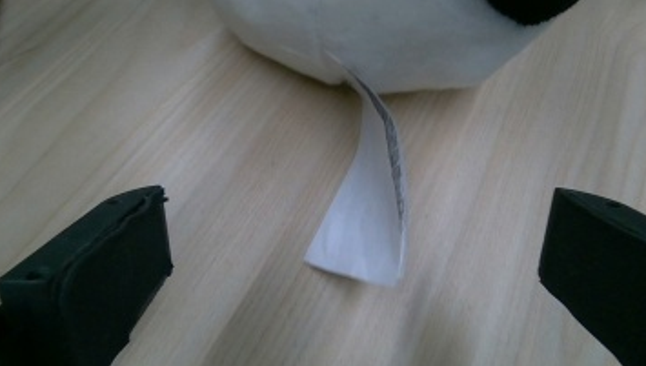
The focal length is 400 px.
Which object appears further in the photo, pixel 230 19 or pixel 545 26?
pixel 230 19

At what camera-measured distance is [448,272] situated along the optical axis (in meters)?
0.131

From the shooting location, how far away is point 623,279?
0.237ft

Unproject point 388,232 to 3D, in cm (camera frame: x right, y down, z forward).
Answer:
(2.0, 1.5, 12.1)

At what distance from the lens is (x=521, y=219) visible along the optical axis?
0.465ft

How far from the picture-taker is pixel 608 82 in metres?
0.175

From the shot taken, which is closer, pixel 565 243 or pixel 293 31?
pixel 565 243

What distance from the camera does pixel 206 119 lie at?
0.153 metres

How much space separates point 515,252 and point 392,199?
51 mm

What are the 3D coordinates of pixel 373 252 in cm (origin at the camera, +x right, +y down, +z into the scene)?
(1.5, 2.1, 12.0)

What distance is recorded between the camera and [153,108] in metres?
0.154

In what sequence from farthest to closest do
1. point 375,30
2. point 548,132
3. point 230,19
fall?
1. point 548,132
2. point 230,19
3. point 375,30

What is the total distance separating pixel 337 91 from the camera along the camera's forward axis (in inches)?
6.42

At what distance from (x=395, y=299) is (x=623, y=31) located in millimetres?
176

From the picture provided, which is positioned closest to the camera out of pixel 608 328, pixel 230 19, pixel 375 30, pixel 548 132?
pixel 608 328

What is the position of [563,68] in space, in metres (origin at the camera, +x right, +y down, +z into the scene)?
(0.108, -0.052, 0.178)

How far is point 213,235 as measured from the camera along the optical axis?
0.432 feet

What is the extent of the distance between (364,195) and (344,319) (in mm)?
41

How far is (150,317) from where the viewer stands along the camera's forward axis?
0.118m

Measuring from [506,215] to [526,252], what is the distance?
14mm

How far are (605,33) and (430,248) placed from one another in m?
0.147

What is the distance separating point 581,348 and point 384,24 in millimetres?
116

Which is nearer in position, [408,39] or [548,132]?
[408,39]
